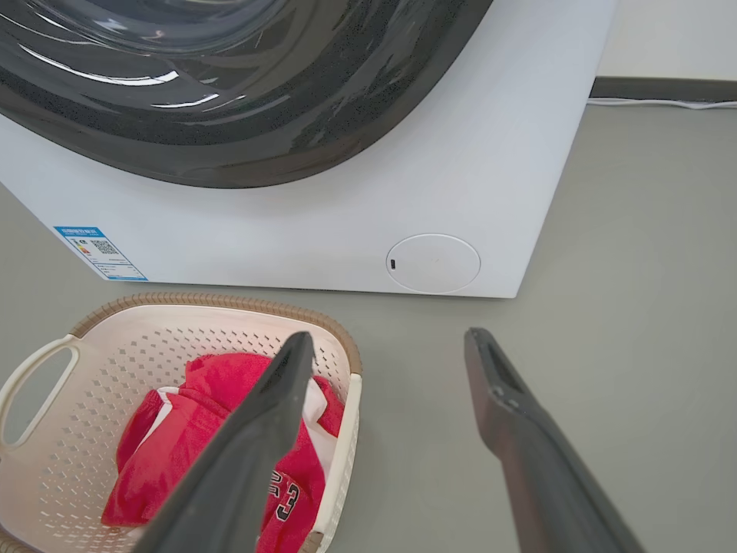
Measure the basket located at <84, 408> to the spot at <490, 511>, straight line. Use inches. ~17.4 in
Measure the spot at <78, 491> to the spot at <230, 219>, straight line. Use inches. ~12.9 in
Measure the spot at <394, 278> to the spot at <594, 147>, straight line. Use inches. ~22.3 in
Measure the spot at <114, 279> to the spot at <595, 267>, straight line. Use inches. ~31.3 in
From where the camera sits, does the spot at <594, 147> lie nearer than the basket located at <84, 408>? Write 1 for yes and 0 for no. 0
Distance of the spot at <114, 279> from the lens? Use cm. ~65.9 cm
